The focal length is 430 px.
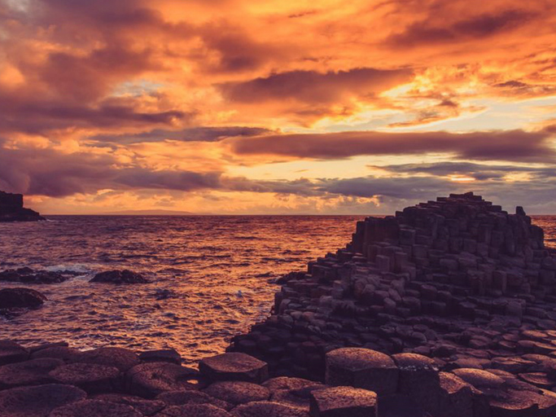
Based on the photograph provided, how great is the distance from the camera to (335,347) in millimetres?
12514

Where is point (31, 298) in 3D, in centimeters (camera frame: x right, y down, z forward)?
(-1237, 452, 2122)

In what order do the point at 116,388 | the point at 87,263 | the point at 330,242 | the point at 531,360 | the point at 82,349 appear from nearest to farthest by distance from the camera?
the point at 116,388 < the point at 531,360 < the point at 82,349 < the point at 87,263 < the point at 330,242

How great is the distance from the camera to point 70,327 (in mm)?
17980

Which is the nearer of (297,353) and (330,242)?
(297,353)

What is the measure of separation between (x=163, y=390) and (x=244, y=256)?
39971 millimetres

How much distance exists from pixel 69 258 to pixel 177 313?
94.9ft

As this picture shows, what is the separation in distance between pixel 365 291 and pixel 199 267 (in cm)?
2412

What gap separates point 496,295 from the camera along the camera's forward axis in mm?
18134

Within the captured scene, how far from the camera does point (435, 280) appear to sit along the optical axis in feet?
61.7

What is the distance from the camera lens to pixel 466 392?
7.75 meters

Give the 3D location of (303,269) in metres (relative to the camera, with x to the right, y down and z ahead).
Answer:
(2.22, 5.39, 38.24)

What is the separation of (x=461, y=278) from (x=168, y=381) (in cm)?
1472

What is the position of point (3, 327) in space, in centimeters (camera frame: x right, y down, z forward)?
(-1152, 498, 1774)

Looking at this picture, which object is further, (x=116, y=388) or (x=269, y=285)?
(x=269, y=285)

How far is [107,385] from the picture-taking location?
795cm

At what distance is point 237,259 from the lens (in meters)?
44.4

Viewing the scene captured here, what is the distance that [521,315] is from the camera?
1637 centimetres

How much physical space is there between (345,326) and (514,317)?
22.0 feet

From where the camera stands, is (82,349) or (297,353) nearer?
(297,353)

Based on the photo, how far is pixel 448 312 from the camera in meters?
17.0

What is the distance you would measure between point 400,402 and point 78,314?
17422mm

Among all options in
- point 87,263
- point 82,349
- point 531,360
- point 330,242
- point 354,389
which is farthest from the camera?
point 330,242
